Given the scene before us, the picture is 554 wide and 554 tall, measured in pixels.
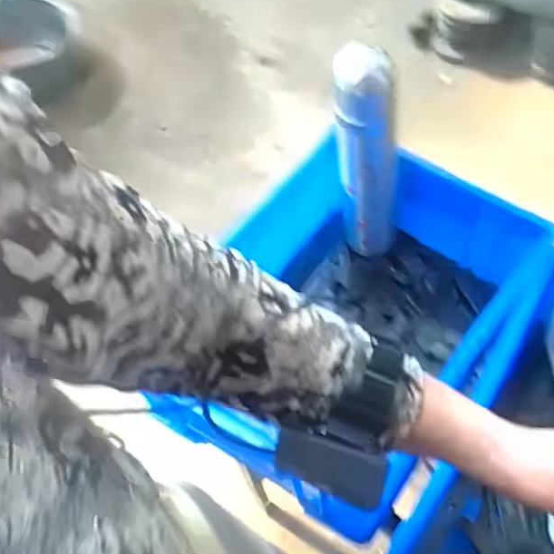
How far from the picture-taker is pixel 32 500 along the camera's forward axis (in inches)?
6.11

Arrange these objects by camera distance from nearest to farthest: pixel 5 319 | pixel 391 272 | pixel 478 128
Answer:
pixel 5 319 < pixel 391 272 < pixel 478 128

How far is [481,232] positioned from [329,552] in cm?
76.7

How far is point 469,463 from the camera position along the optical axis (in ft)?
1.107

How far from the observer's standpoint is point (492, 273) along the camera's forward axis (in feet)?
2.379

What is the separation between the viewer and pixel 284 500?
117.2cm

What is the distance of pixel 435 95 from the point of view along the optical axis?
1980mm

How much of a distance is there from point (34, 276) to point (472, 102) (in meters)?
2.008

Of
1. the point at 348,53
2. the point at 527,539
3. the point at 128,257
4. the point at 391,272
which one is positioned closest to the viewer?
the point at 128,257

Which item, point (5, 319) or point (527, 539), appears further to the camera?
point (527, 539)

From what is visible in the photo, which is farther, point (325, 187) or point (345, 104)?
point (325, 187)

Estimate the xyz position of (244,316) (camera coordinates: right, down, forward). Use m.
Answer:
(-0.017, 0.023, 0.329)

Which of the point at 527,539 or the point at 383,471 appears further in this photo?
the point at 527,539

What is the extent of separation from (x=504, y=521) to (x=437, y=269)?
326 mm

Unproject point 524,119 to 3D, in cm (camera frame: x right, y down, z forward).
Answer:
(80.1, -50.1, 190.2)

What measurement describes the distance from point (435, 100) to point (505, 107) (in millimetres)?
231

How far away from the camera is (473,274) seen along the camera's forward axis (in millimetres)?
740

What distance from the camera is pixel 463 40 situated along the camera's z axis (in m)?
2.191

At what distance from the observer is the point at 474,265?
736 millimetres

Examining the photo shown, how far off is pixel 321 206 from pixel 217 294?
1.609ft

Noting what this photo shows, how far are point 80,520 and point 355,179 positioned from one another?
22.82 inches

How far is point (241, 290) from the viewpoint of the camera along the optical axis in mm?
334

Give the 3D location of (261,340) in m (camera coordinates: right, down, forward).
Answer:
(-0.008, 0.036, 0.327)
